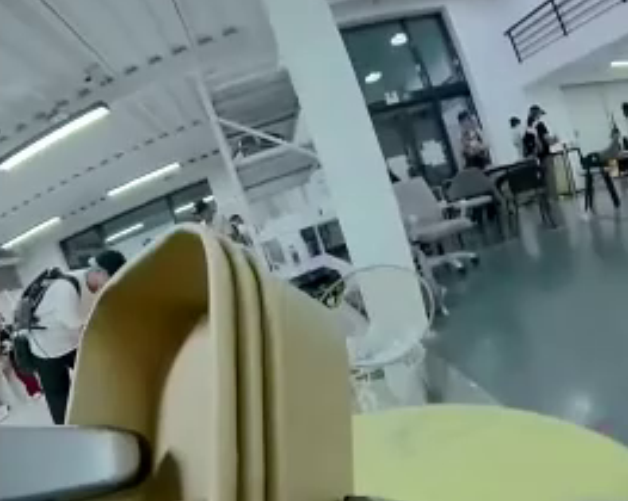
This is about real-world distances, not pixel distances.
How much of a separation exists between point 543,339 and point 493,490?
1453 millimetres

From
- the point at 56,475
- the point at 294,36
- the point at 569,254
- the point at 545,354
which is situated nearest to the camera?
the point at 56,475

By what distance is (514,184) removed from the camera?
11.022 ft

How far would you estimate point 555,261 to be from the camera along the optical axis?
7.836 feet

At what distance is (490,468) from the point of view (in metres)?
0.306

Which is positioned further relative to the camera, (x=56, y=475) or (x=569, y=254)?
(x=569, y=254)

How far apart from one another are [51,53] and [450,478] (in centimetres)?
327.3

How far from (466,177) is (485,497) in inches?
138.02

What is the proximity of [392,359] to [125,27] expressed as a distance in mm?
2888

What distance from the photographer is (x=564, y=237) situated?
2.872m

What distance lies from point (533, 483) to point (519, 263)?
2.701 m

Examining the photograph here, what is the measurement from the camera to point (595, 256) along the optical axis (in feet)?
7.248

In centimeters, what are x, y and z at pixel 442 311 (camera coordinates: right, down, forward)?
(76.2, 34.1, 204.5)

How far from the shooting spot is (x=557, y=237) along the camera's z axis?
295.8cm

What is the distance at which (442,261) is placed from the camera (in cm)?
279.6

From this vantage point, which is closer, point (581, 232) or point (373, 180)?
point (373, 180)

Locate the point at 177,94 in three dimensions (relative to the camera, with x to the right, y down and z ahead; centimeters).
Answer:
(-142.1, -170.9, 368.7)

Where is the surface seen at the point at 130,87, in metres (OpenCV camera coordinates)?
(-1.612, -1.520, 2.988)

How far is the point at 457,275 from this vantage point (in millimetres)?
2742

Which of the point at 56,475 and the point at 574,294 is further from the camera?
the point at 574,294

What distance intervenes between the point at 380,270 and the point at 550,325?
86.9cm

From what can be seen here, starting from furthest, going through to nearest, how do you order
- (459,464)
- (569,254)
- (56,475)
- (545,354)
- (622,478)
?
(569,254) → (545,354) → (459,464) → (622,478) → (56,475)

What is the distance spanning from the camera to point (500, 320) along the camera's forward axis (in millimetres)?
1758
